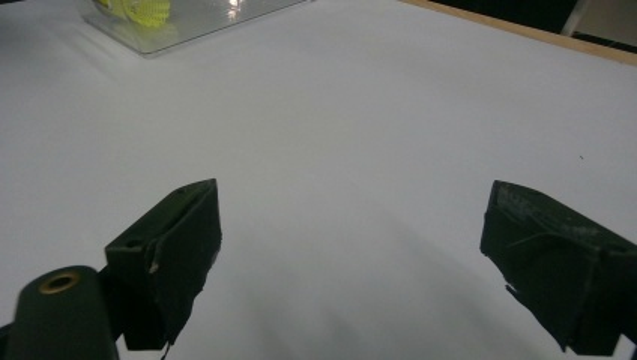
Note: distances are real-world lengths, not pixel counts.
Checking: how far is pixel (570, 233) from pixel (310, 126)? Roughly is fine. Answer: 19 centimeters
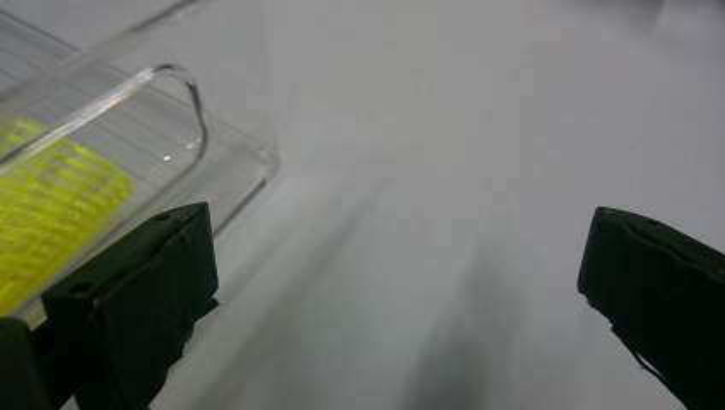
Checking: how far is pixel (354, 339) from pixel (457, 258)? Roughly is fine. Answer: 5 centimeters
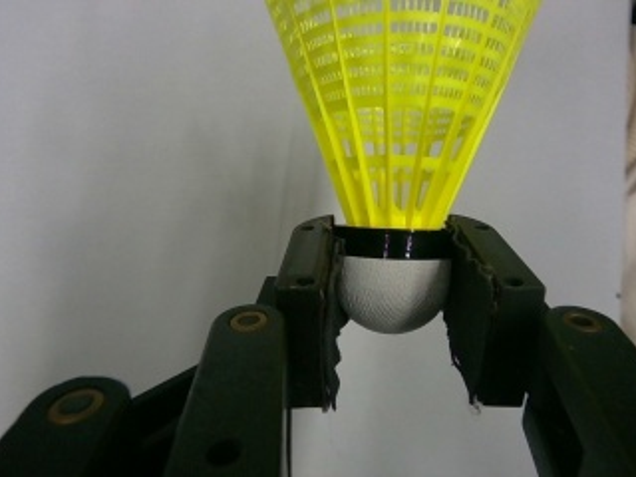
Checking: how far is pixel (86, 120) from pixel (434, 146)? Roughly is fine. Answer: 16 centimeters
